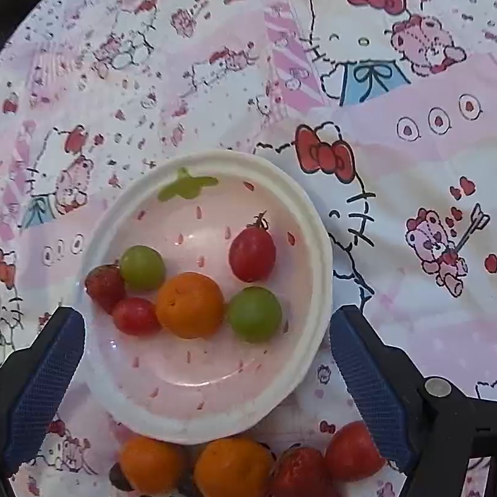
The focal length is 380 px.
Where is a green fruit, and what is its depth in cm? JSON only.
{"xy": [254, 314], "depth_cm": 21.0}
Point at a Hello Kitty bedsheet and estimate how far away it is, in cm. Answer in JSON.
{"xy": [457, 26], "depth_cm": 20.2}
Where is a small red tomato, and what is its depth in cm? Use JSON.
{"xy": [353, 457], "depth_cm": 14.5}
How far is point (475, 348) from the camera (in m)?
0.148
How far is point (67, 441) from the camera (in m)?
0.247
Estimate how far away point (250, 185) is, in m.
0.256
